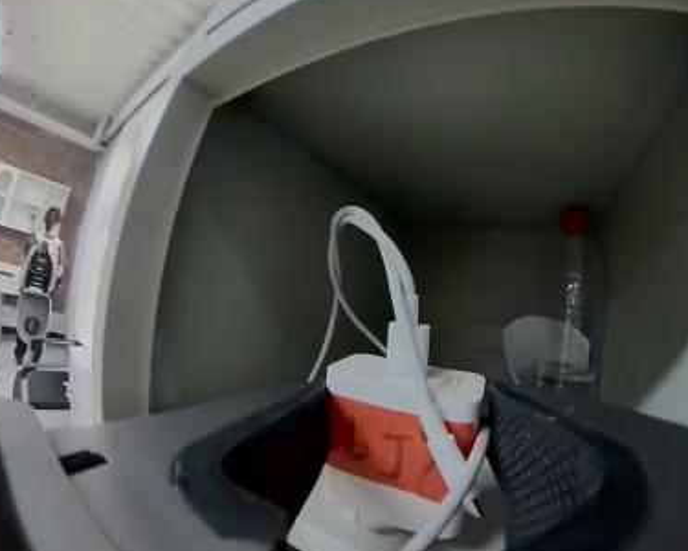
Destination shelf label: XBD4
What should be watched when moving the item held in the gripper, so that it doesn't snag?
Its loose white cable

Given 43 cm, is the spot at pixel 426,166 nearer the camera than that? Return a boolean.
True

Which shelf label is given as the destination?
XBD4

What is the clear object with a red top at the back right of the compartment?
It is a transparent plastic bottle.

Hey, which is nearer the camera, the white charger located at 384,452 or the spot at pixel 470,188?
The white charger located at 384,452

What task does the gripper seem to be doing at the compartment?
It seems to be putting a charger into the compartment or taking it out.

camera-to-spot at pixel 288,173 minus camera-to-spot at pixel 525,480, in cm?
18.2 cm

